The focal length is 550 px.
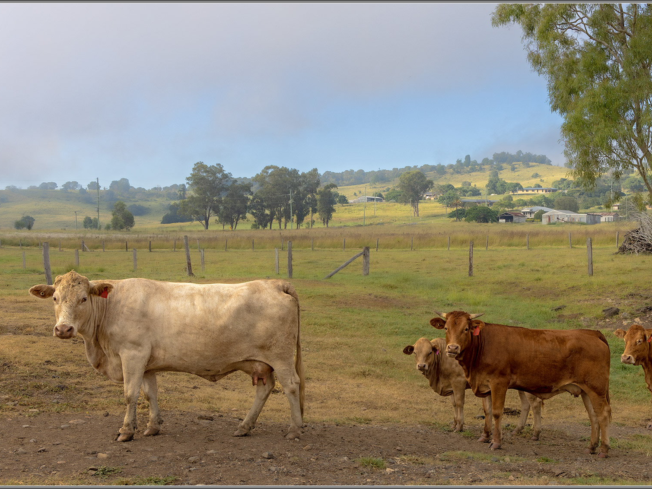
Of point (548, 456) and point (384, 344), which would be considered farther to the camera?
point (384, 344)

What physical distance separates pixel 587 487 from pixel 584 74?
13567 mm

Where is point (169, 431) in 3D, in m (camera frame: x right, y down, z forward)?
(-2.02, 2.43, 7.29)

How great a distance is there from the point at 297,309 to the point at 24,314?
10.0 m

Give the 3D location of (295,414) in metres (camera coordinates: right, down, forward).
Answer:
(-0.39, 2.23, 7.22)

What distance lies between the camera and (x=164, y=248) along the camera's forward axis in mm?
51602

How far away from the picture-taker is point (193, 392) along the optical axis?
31.6ft

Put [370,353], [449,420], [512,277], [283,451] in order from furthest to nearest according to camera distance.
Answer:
[512,277]
[370,353]
[449,420]
[283,451]

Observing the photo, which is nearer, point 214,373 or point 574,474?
point 574,474

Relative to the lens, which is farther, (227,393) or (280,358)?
(227,393)

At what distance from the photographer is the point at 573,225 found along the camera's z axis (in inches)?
2991

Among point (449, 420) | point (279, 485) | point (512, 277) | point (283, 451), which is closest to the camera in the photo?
point (279, 485)

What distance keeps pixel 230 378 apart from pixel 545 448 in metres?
6.14

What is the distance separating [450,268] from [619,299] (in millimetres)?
10661

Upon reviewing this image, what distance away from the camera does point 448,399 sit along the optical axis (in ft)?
33.6

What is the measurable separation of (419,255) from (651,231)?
1392cm

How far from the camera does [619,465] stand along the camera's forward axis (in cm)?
645

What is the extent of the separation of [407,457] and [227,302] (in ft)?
9.78

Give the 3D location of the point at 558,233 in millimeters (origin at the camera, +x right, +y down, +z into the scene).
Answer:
(21587, -1051, 49417)

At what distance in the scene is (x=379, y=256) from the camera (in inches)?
1436

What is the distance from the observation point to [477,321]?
750 centimetres

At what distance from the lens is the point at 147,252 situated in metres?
45.8

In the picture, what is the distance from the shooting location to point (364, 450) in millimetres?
6853
